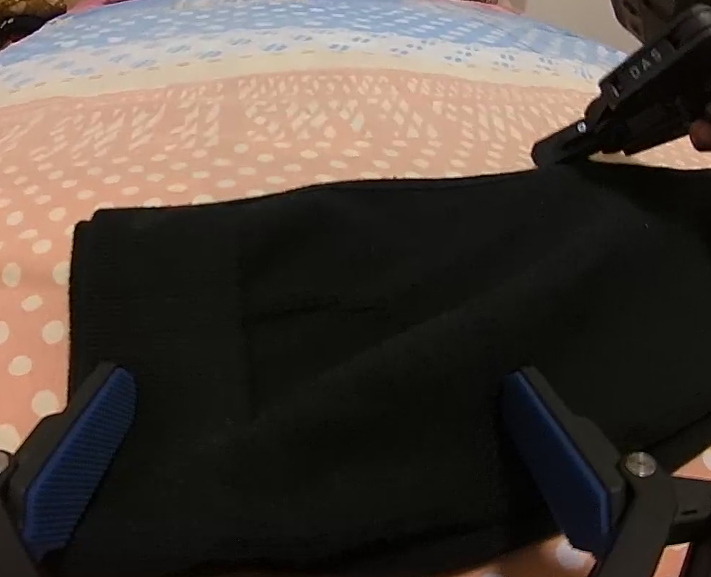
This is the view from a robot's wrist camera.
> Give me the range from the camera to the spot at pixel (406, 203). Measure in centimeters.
16.3 centimetres.
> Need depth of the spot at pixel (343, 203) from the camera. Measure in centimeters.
15.6 centimetres.
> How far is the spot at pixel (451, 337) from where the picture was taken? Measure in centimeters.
11.9 centimetres.
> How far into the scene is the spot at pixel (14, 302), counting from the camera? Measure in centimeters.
13.1 centimetres.
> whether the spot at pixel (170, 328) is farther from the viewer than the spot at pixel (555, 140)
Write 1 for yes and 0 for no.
0
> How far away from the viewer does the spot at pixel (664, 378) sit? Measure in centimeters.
12.8 centimetres.
